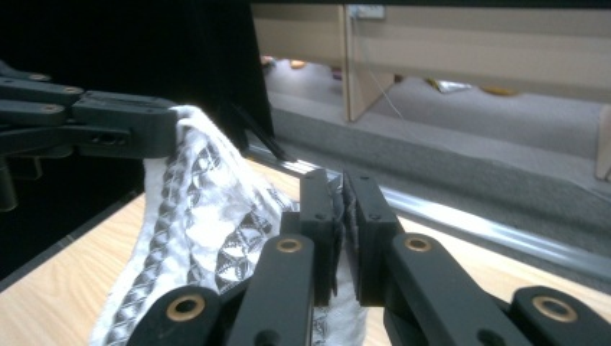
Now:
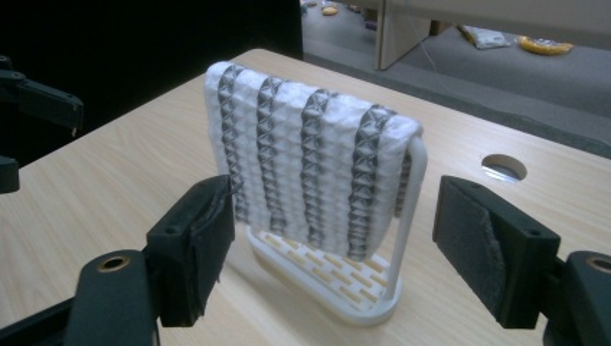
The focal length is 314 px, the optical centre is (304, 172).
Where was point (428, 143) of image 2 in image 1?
hidden
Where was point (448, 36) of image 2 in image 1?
[413, 82]
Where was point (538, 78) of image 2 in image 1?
[501, 119]
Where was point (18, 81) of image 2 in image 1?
out of view
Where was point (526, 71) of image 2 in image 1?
[490, 112]
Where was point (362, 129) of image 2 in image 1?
out of view
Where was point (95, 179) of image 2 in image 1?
out of view
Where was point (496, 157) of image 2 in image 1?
hidden
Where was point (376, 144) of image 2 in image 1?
out of view
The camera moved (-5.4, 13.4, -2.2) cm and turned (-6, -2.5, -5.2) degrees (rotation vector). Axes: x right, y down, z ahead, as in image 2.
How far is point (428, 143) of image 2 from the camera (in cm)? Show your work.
Match in image 1: hidden, so can't triangulate
Depth ~ 42.6 cm
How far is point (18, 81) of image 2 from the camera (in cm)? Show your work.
Match in image 1: out of view, so can't triangulate
Depth ~ 21.8 cm
